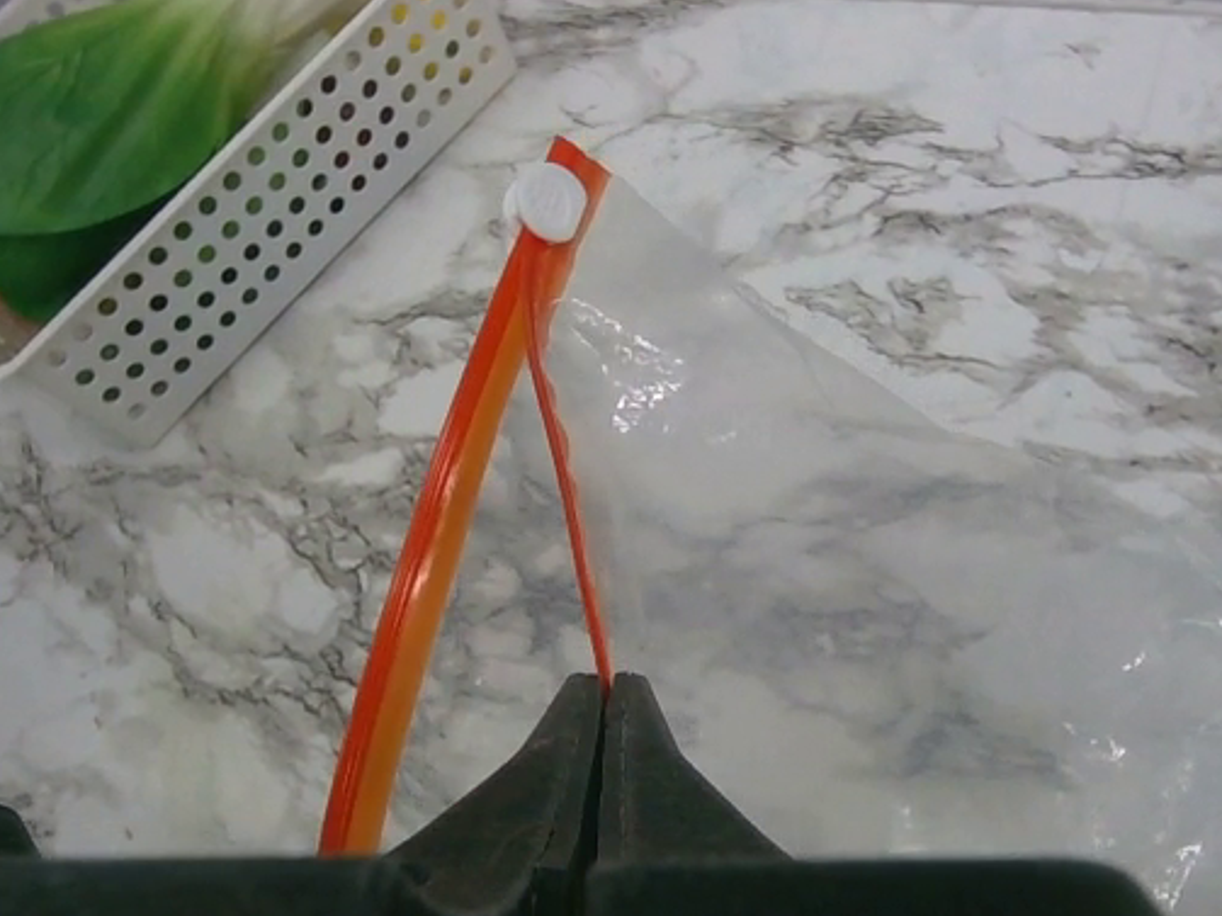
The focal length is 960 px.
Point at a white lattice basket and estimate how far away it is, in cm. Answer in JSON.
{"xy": [251, 229], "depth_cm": 42.3}
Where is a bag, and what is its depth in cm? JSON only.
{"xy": [917, 642], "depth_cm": 33.0}
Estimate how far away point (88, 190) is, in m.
0.371
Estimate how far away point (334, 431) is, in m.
0.431
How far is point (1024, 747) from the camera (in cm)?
30.9
